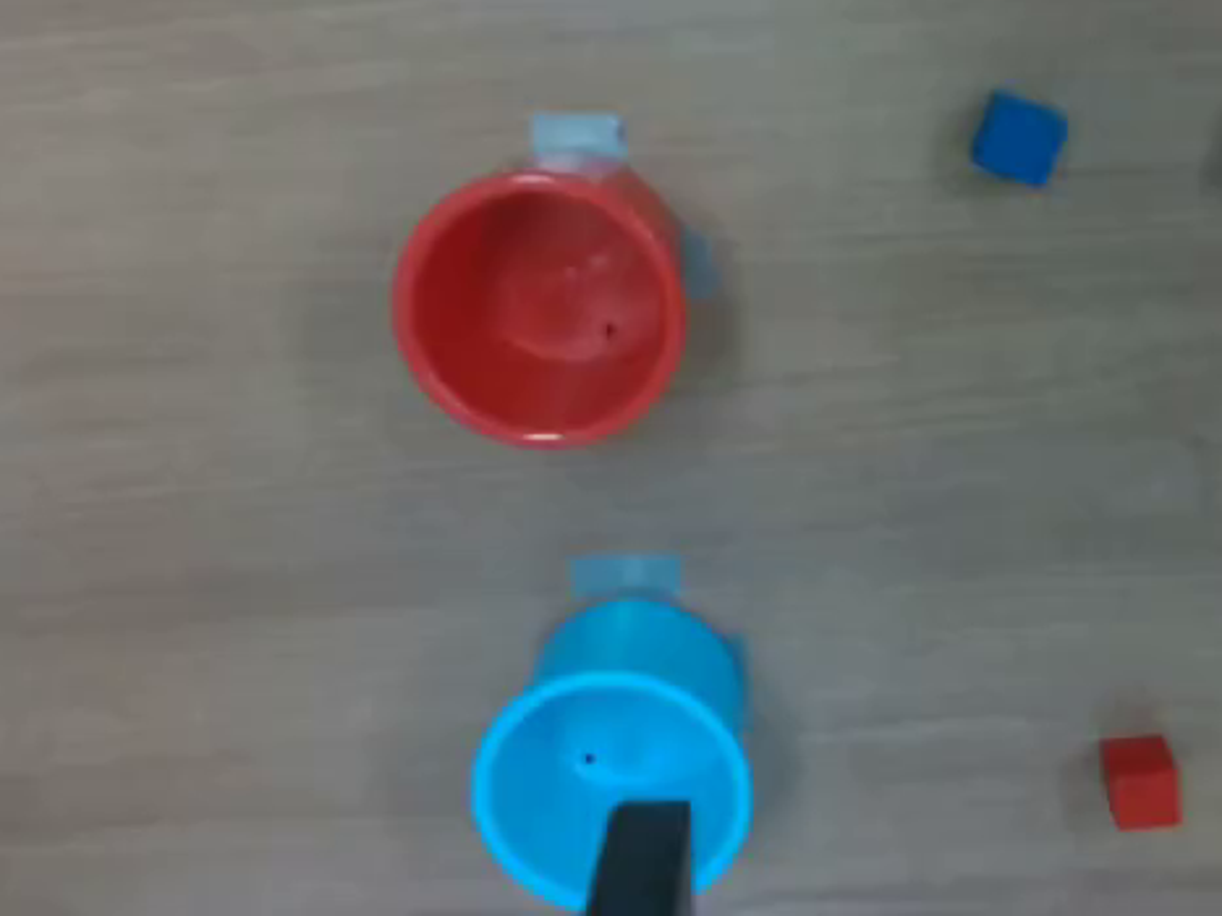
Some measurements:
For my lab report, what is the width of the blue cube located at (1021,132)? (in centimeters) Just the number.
2.8
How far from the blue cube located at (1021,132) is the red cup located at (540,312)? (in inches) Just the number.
7.4
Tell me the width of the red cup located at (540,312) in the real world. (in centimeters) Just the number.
9.4
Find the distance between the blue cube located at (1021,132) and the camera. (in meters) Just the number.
0.549
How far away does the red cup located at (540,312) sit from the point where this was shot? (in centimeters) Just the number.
59.1
